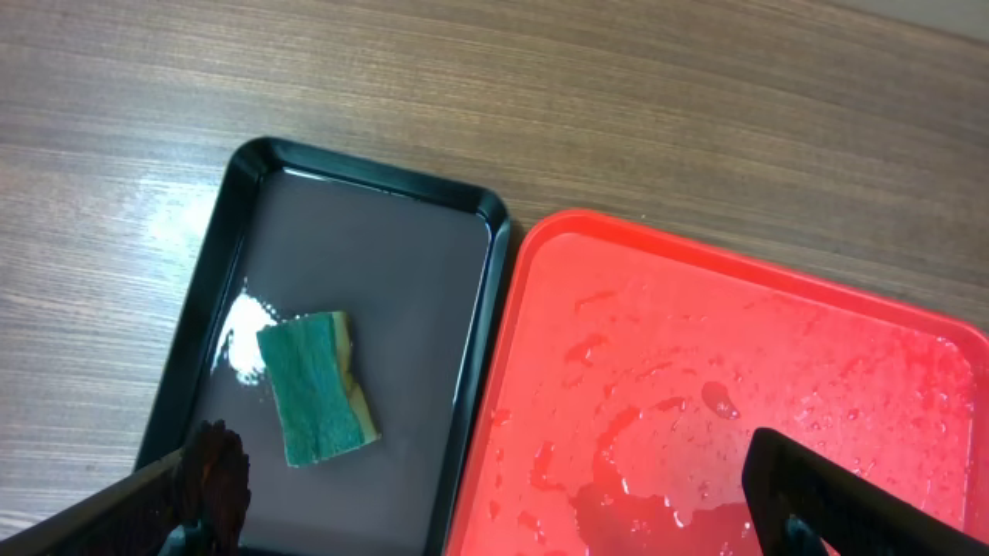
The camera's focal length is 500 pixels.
<question>Mirror this picture across its horizontal midline: is the sponge now right or left of centre?</question>
<answer>Left</answer>
<question>Turning the photo upside down by flipping it top to bottom, on which side would the sponge appear, left or right?</question>
<answer>Left</answer>
